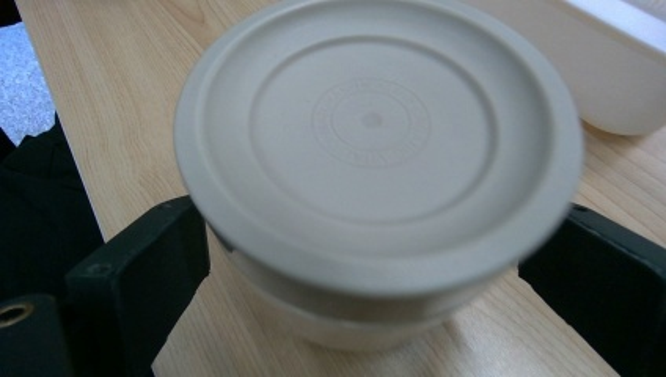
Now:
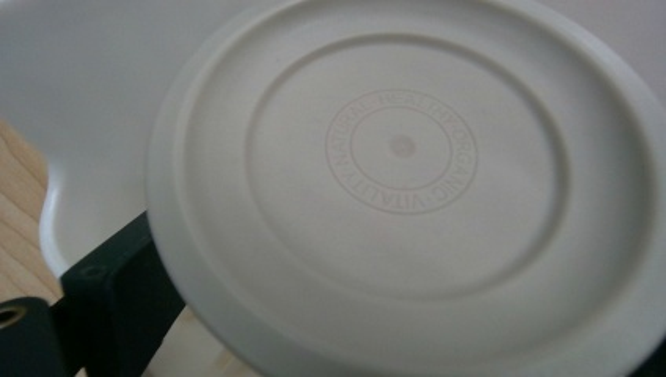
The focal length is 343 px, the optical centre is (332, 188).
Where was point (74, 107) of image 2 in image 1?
out of view
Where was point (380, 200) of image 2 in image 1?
moved
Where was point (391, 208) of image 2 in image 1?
moved
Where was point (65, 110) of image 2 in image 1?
out of view
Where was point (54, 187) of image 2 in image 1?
out of view
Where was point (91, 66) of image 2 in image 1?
out of view
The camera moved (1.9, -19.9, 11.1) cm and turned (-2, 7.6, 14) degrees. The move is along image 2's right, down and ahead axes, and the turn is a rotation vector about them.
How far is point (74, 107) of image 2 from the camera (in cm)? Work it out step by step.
Same point in image 1: out of view, so can't triangulate
Depth by eye ~ 8.8 cm
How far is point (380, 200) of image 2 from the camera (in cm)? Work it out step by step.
Same point in image 1: it moved, so can't triangulate
Depth by eye ~ 5.0 cm
